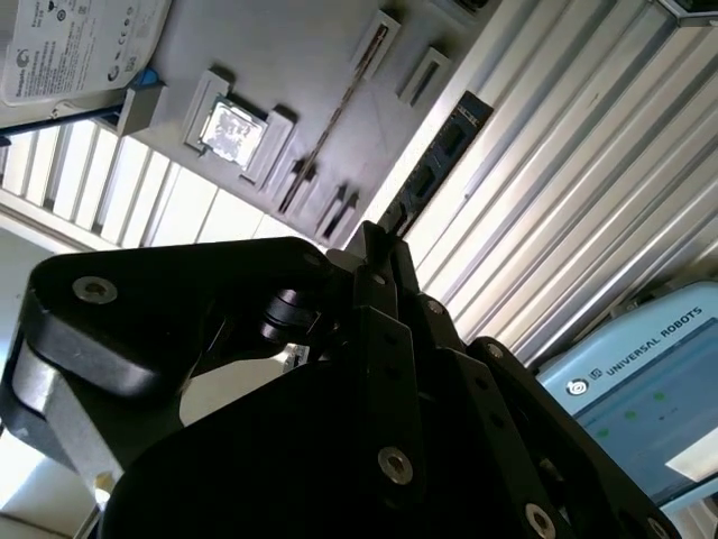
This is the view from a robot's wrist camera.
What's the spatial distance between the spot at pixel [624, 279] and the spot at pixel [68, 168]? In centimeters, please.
roughly 43.9 cm

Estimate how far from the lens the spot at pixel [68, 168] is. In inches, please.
roughly 13.2 in

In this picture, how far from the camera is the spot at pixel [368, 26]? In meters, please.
roughly 0.271 m

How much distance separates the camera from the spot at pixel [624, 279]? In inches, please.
roughly 13.7 in

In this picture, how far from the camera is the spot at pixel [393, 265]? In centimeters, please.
roughly 13.7 cm

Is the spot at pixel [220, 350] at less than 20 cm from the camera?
yes

